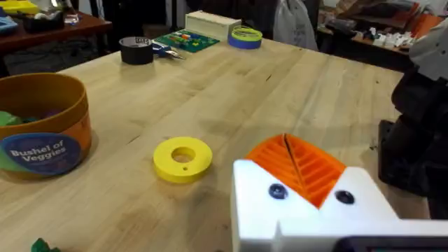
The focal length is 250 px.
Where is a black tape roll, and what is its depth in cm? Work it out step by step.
Pixel: (136, 51)
Opposite edges: (121, 51), (152, 51)
Span in the image = 152 − 121 = 31 px
Real span ≈ 7.7 cm
Depth = focal length × real span ÷ span in the image = 250 × 7.7 ÷ 31 = 62.1 cm
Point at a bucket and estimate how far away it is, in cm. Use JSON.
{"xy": [42, 126], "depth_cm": 29.4}
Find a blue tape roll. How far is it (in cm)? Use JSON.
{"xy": [244, 44], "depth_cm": 85.7}
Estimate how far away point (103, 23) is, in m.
1.298
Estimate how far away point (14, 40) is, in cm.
101.2
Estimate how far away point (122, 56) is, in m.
0.675
